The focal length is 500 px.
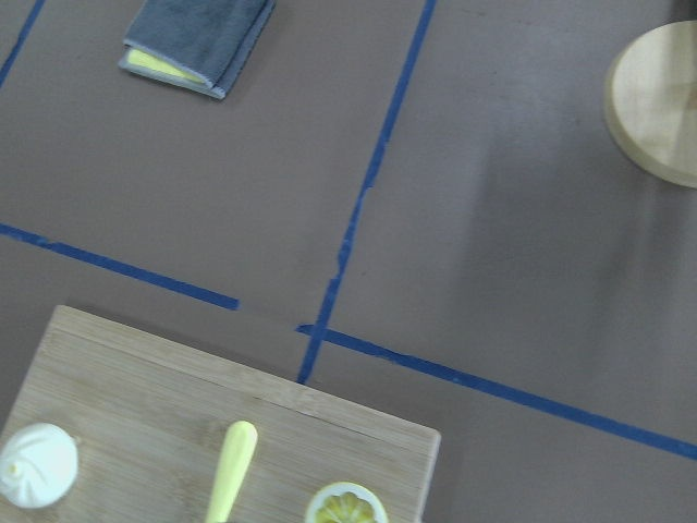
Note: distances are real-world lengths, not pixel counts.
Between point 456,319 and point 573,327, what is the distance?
87 mm

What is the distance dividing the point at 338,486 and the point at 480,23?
0.412m

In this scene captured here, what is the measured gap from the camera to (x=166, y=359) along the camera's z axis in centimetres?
40.2

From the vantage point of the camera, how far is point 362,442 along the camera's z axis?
36.7cm

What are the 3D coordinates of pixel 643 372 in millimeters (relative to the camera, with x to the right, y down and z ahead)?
(217, 83, 371)

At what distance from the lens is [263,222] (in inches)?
17.24

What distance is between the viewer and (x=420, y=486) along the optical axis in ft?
1.169

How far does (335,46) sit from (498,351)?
31.2cm

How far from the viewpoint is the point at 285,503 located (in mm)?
362

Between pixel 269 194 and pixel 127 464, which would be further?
pixel 269 194

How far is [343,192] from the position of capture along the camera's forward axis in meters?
0.436

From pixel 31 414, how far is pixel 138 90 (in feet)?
1.000

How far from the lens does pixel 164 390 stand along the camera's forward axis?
1.298 feet

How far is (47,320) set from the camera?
1.441 ft

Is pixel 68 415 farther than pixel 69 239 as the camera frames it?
No

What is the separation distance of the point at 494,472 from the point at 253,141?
339 millimetres

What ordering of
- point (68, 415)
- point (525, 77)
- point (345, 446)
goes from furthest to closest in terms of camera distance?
point (525, 77)
point (68, 415)
point (345, 446)

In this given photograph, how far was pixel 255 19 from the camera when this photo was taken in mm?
480

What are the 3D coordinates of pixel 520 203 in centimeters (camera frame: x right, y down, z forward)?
(14.0, -4.7, 41.5)

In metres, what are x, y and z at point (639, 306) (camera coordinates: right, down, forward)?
(0.221, 0.036, 0.383)

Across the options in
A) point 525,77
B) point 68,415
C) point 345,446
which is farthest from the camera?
point 525,77

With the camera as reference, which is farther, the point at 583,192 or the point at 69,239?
the point at 69,239

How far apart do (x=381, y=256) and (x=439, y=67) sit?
18.4 centimetres
